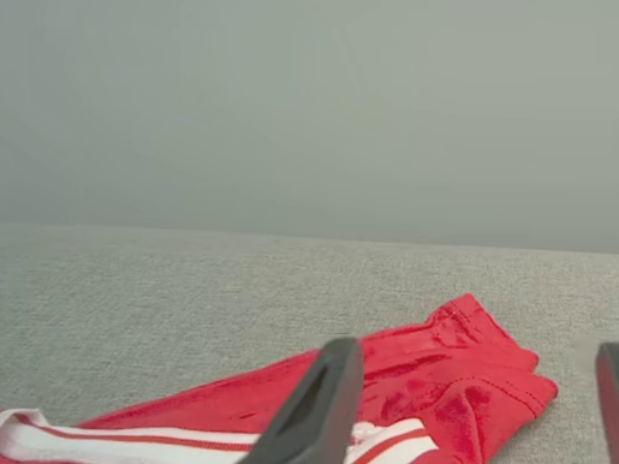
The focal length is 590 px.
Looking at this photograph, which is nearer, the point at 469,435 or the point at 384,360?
the point at 469,435

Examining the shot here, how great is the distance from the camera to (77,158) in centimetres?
70.8

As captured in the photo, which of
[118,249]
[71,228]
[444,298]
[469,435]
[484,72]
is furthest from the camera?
[484,72]

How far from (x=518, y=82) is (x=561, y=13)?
0.066m

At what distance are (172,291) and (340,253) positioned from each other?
0.339 feet

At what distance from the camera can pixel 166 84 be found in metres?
0.632

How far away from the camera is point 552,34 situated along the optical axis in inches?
19.30

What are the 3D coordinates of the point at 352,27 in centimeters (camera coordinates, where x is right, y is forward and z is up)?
(4.0, 54.6, 17.9)

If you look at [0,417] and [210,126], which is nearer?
[0,417]

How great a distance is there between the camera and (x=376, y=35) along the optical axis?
1.776 ft

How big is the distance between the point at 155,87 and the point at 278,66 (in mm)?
129

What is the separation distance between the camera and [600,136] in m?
0.513

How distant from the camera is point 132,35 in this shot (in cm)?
61.9

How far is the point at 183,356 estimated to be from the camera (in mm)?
289

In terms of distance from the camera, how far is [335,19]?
548 mm

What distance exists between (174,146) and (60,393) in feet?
1.377

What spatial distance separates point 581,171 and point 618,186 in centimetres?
4.0

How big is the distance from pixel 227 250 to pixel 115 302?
8.0 cm

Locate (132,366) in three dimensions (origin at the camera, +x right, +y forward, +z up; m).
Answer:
(-0.078, 0.286, -0.061)

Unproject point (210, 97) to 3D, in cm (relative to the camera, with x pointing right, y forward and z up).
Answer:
(-8.9, 62.3, 12.7)

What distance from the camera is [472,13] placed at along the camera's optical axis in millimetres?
506

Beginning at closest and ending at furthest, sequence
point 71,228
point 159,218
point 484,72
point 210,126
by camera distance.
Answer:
point 71,228
point 484,72
point 210,126
point 159,218

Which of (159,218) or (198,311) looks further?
(159,218)
